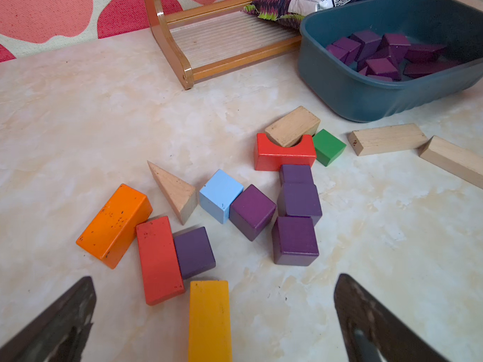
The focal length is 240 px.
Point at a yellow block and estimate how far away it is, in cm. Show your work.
Pixel: (209, 322)
Opposite edges: (189, 324), (230, 324)
Size in the image = 230 - 189 = 41 px
Actual size ≈ 2.9 cm
Distance from the camera = focal length * actual size / size in the image = 240 * 2.9 / 41 = 17.0 cm
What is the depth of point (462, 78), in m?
0.271
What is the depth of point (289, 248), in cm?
18.3
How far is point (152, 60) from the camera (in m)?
0.392
